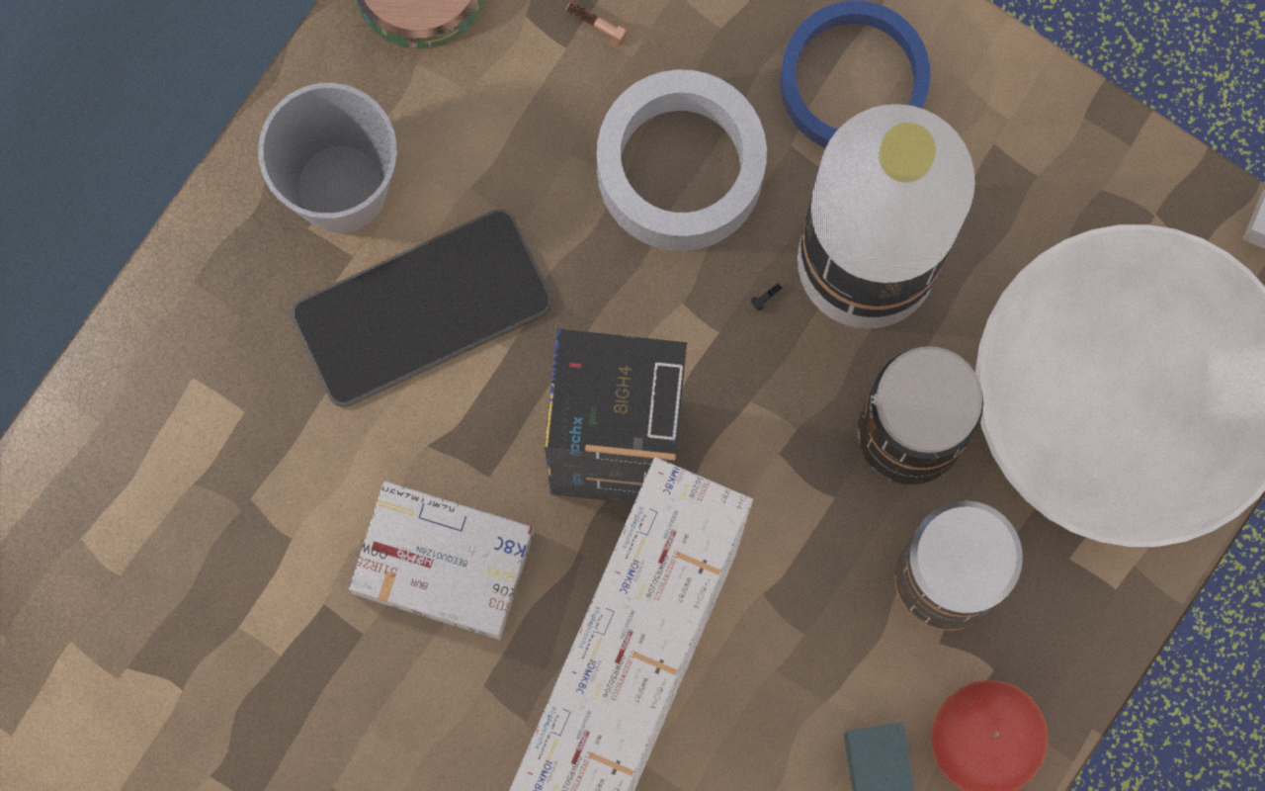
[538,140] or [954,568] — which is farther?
[538,140]

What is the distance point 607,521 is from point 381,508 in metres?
0.141

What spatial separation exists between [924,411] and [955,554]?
3.38 inches

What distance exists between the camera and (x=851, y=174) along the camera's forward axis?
199.5 cm

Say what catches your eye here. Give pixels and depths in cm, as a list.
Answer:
- cup (329, 155): 225.9 cm

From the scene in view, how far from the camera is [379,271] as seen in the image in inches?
88.34

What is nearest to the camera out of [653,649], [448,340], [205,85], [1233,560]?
[653,649]

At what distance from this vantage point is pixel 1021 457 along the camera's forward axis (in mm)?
2209

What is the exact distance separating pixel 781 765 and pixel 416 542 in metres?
0.262

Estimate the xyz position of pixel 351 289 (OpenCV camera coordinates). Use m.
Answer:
(-0.175, -0.066, 2.242)

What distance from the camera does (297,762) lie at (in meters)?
2.204

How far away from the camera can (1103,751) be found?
311.2 cm

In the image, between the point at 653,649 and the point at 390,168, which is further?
the point at 390,168

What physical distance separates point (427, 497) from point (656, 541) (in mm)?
291

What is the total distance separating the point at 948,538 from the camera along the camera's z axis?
2.105m

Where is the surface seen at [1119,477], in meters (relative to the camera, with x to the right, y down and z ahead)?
(0.302, 0.051, 2.229)

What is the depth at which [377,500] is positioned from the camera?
87.78 inches

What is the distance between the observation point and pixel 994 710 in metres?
2.149
